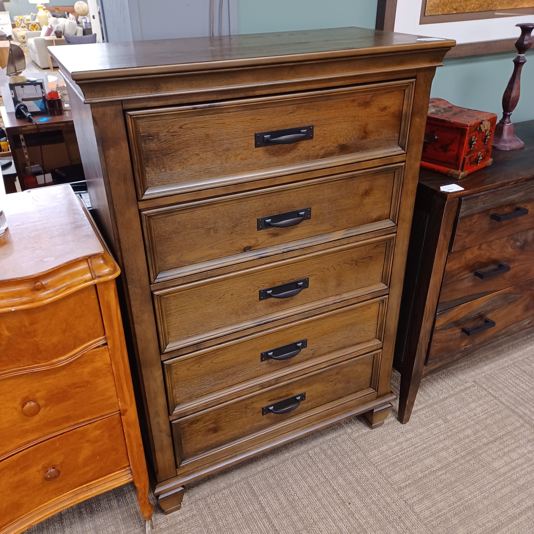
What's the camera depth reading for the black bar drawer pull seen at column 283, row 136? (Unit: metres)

about 2.00 m

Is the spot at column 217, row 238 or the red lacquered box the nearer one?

the spot at column 217, row 238

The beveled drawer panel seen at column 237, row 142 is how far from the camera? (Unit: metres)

about 1.95 m

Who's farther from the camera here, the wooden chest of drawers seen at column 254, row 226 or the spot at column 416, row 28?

the spot at column 416, row 28

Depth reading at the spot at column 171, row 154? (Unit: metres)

about 1.89 m

